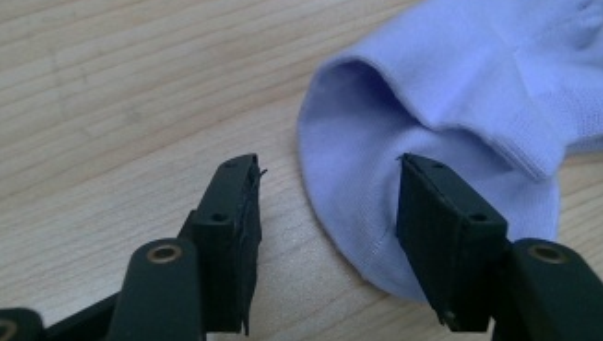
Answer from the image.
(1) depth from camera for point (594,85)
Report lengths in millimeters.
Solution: 130 millimeters
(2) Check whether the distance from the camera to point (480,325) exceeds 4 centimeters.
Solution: yes
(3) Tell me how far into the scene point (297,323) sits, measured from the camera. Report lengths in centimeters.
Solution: 11.1 centimeters
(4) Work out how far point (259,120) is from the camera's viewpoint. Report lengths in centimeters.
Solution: 13.5 centimeters
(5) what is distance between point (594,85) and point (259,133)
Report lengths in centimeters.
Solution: 10.9 centimeters
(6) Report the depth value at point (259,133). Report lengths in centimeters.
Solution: 13.3 centimeters
